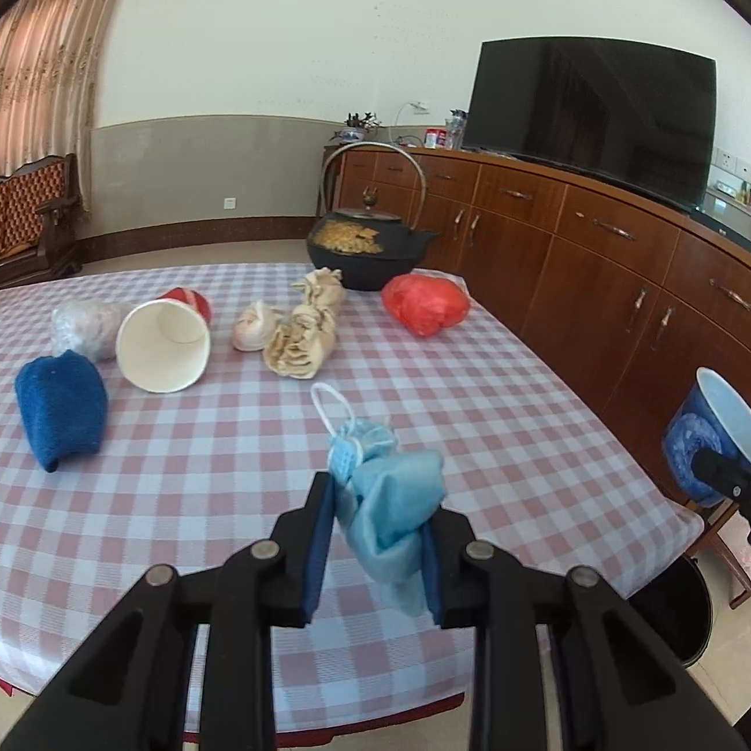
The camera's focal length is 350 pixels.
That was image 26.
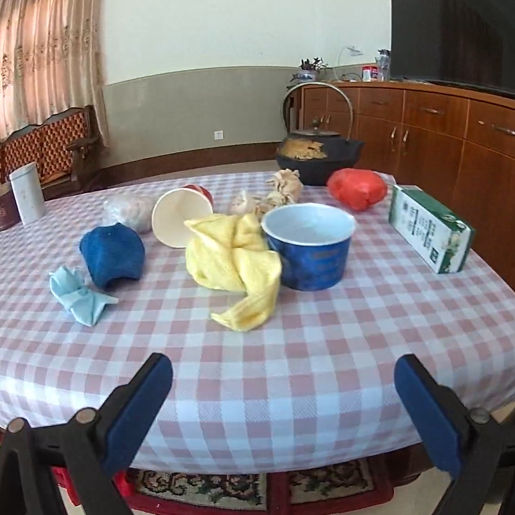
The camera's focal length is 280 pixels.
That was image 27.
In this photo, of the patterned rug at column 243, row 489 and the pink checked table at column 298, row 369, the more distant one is the patterned rug.
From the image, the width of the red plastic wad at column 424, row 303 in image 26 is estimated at 71 mm.
